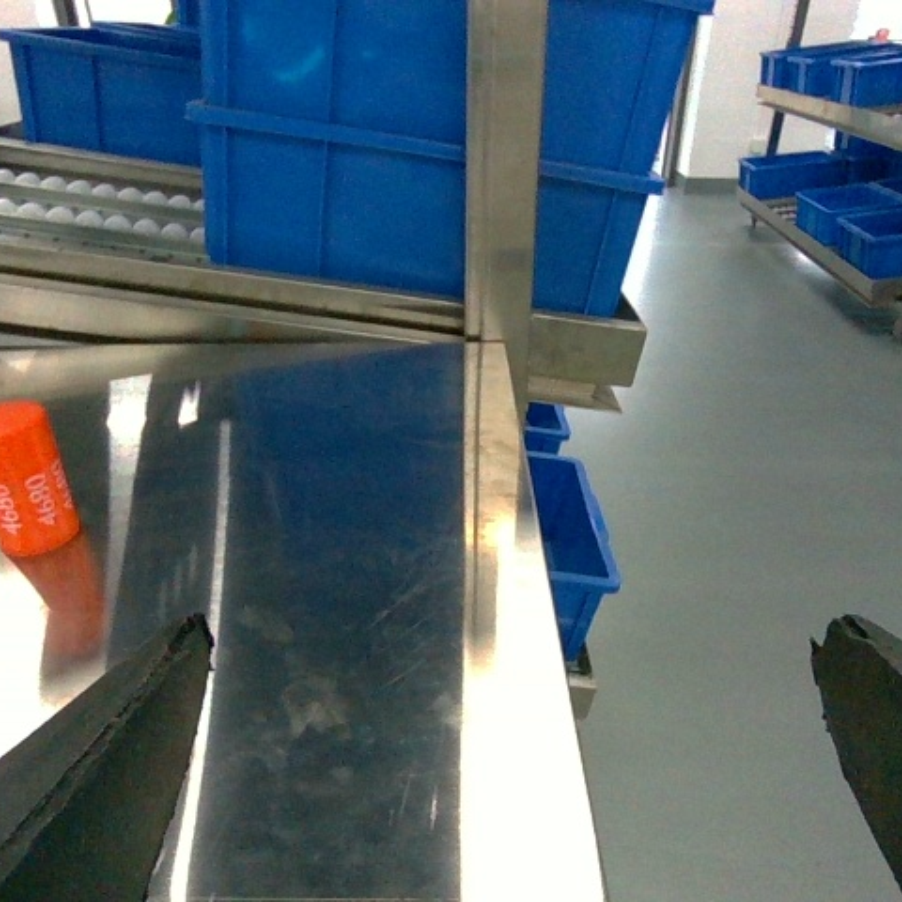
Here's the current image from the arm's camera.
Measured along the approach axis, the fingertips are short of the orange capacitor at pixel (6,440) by 28.3cm.
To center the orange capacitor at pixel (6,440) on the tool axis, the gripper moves 25.2cm to the left and 12.2cm down.
